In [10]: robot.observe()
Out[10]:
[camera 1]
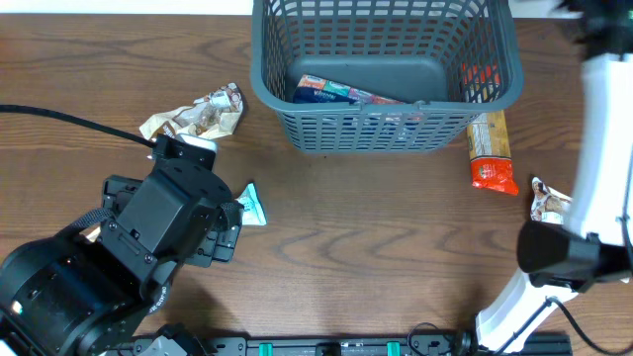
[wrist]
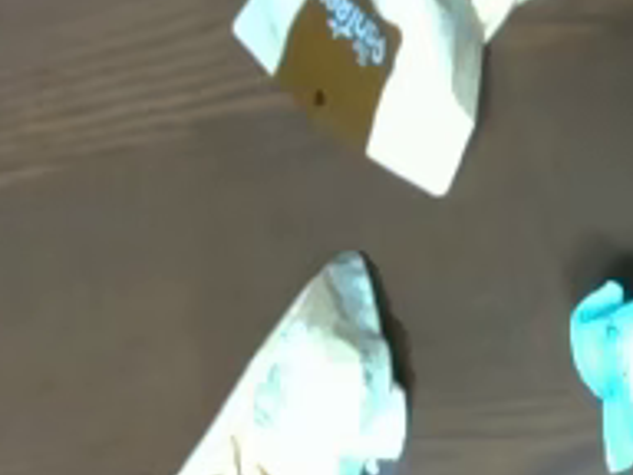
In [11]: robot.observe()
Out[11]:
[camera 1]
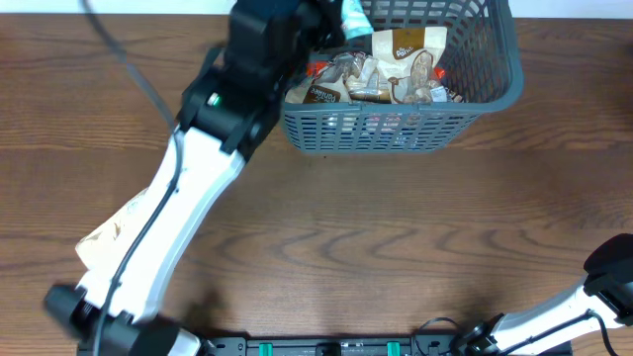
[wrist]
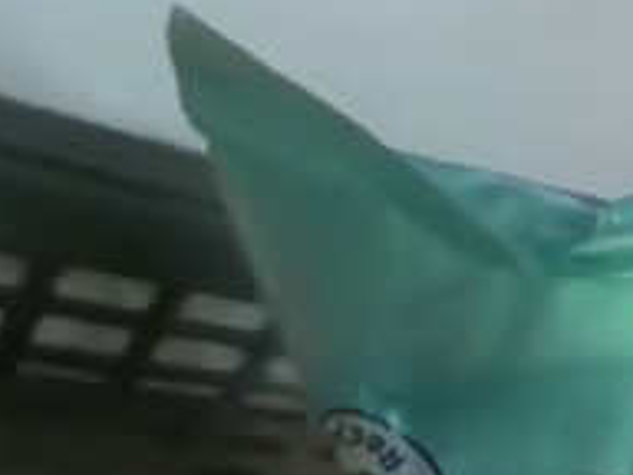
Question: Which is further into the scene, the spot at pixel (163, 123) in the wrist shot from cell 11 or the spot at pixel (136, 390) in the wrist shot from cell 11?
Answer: The spot at pixel (163, 123) in the wrist shot from cell 11.

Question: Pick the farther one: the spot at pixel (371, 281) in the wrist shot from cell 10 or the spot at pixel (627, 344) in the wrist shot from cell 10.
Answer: The spot at pixel (371, 281) in the wrist shot from cell 10.

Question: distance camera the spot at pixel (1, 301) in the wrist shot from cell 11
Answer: 33.1 centimetres.

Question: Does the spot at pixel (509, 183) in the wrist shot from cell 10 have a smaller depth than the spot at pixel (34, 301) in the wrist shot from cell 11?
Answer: No.

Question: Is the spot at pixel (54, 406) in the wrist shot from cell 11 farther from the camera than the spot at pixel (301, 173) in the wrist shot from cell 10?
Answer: No.

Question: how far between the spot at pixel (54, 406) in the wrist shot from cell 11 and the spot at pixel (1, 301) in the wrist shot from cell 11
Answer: 5.3 centimetres.

